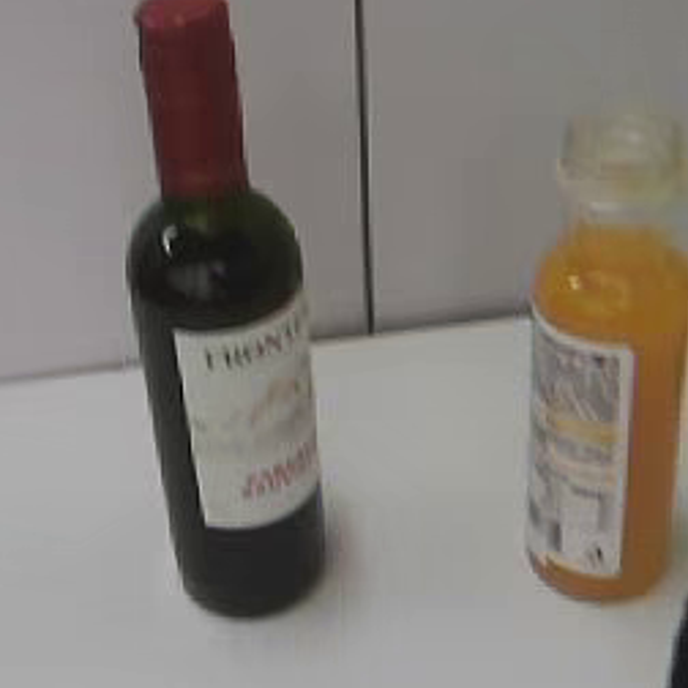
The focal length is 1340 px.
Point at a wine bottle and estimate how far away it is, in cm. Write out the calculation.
Pixel: (217, 282)
Opposite edges: (135, 314), (300, 288)
Size in pixels = sqrt((300 - 135)^2 + (314 - 288)^2) = 167 px
Actual size ≈ 5.5 cm
Distance = focal length * actual size / size in pixels = 1340 * 5.5 / 167 = 44.1 cm
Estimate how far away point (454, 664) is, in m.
0.490
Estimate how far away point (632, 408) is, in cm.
44.8
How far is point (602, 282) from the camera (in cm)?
43.2
